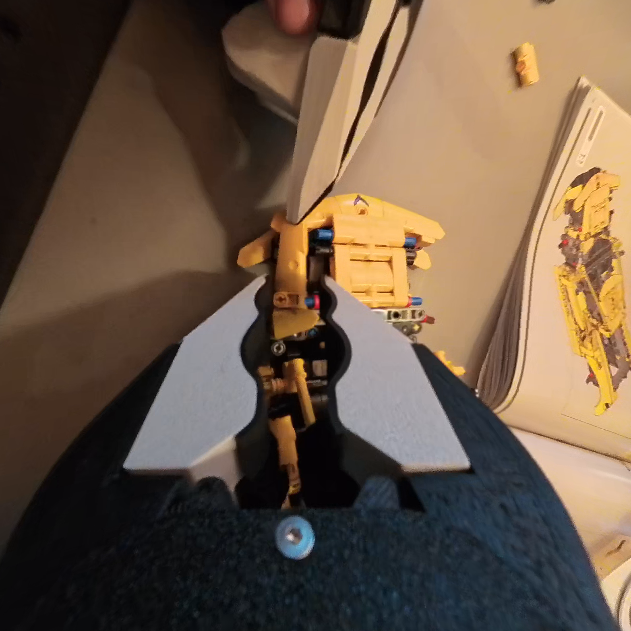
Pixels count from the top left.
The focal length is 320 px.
> What depth does the camera see the surface at (42,114) at, in cm? Return JSON.
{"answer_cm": 13.4}
> Let me know the depth of the surface at (561,623). I need it in cm. Return JSON.
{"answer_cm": 4.4}
> Along the viewing direction, how far away is the surface at (89,625), in cm? Return JSON.
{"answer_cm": 4.0}
> What is the depth value of the surface at (39,58), in cm? Return JSON.
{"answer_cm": 12.9}
> Could you work out the distance between the surface at (89,625) and the surface at (42,114), in cm? Return JSON.
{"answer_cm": 18.1}
> Does the surface at (305,121) lie beyond 6 centimetres of the camera? Return JSON.
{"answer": true}
> What's the depth of the surface at (206,249) in this frame, in cm? Return JSON.
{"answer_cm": 17.4}
> At what distance from the camera does the surface at (307,515) appear, in cm? Return JSON.
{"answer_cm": 5.3}
